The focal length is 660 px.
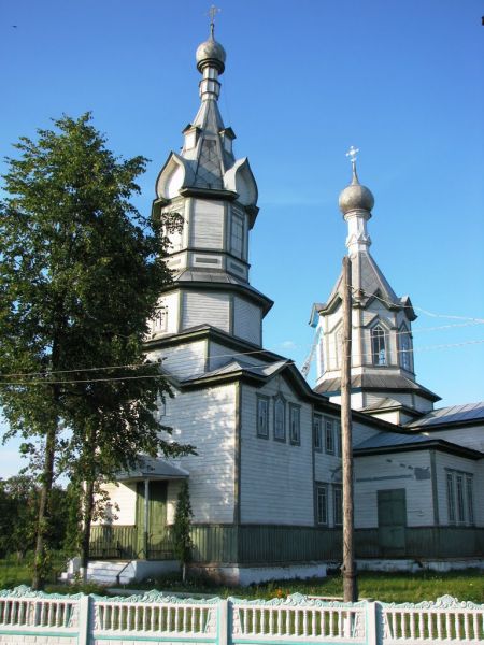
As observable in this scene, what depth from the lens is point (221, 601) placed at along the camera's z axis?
8641mm

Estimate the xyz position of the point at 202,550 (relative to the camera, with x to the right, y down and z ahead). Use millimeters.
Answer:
(-1157, 6735, 19359)

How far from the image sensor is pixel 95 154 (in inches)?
685

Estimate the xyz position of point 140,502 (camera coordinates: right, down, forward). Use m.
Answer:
(-3.34, 5.93, 21.61)

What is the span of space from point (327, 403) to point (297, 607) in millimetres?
16290

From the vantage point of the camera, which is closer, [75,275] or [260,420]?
[75,275]

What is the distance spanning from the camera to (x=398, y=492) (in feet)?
84.7

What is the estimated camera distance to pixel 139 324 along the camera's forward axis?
17.5m

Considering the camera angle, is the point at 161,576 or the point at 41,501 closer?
the point at 41,501

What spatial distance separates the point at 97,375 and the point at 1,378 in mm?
2346

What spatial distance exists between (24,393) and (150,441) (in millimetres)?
3577

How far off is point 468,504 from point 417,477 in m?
3.63

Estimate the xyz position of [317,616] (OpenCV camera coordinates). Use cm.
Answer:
(120, 466, 1041)

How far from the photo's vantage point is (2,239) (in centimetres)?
1628

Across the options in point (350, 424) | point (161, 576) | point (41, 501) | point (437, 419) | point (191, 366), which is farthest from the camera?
point (437, 419)

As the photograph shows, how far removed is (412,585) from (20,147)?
1618 centimetres

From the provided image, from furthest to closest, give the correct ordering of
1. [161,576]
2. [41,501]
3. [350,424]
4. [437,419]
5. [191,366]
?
1. [437,419]
2. [191,366]
3. [161,576]
4. [41,501]
5. [350,424]

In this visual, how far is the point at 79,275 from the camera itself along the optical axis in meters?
15.9

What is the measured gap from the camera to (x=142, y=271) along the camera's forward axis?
1809 centimetres

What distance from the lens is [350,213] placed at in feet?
130

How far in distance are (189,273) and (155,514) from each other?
8.71 m

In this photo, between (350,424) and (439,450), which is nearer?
(350,424)

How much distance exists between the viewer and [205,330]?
22.3m
